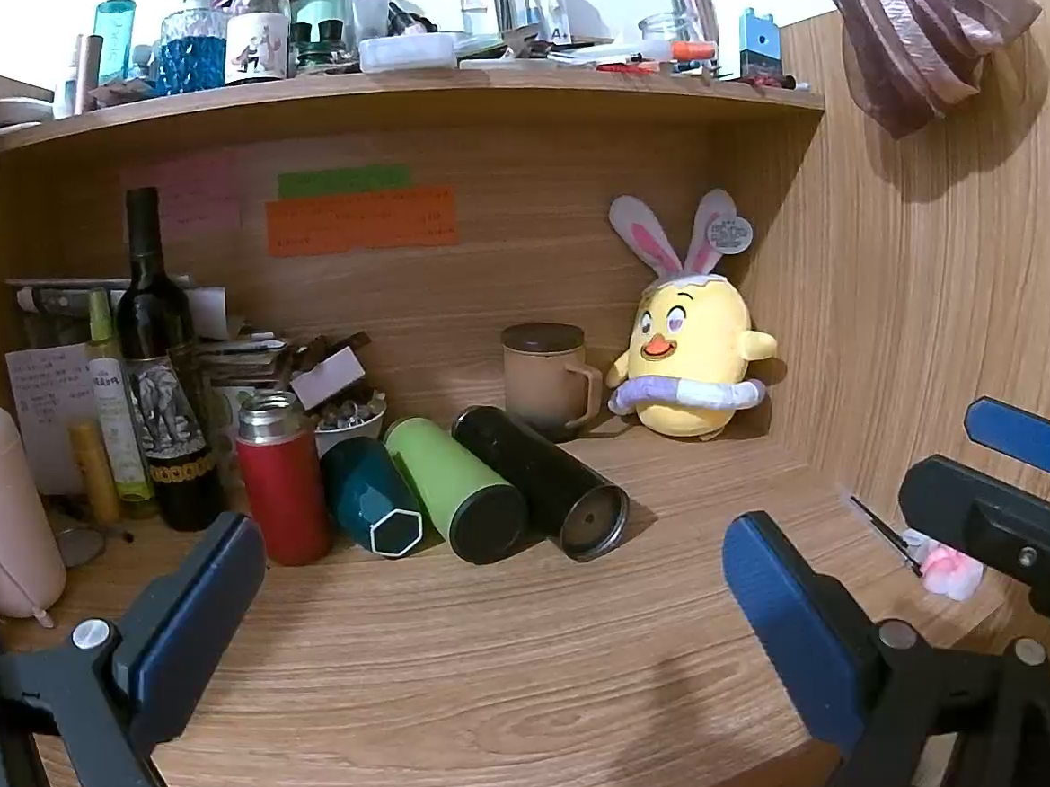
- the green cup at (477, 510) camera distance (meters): 0.38
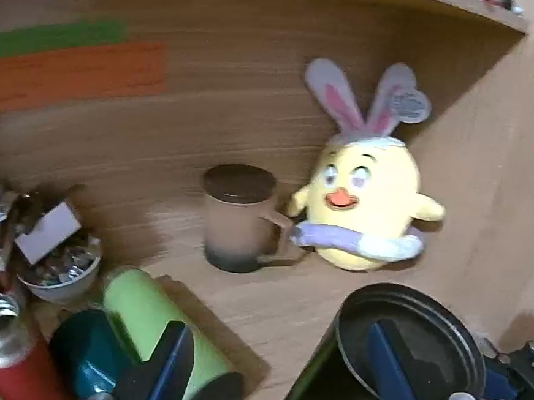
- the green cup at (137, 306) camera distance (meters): 0.33
